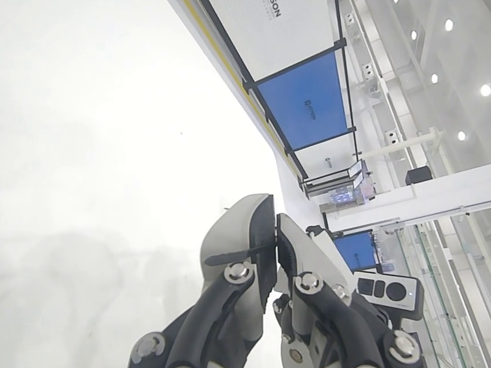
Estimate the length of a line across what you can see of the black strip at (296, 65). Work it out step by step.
Real span ≈ 88.6 cm
Opposite edges: (259, 84), (345, 41)
Span in the image = √((345 − 259)² + (84 − 41)²) = 96 px
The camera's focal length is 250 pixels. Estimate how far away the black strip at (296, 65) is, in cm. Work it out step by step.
Depth = focal length × real span / span in the image = 250 × 88.6 / 96 = 230.7 cm
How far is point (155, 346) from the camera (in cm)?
7.4
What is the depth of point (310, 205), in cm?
414.3
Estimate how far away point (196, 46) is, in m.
0.42
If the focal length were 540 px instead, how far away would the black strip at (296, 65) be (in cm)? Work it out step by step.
Depth = focal length × real span / span in the image = 540 × 88.6 / 96 = 498.4 cm
